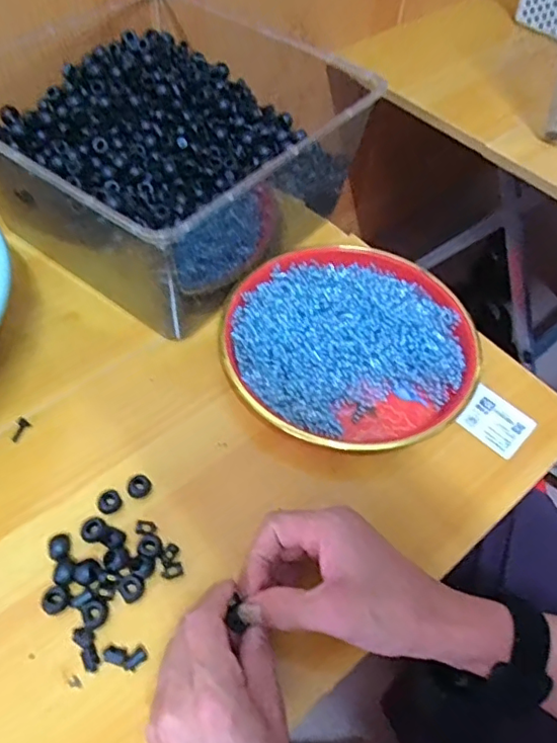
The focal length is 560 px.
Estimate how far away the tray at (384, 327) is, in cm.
50.2
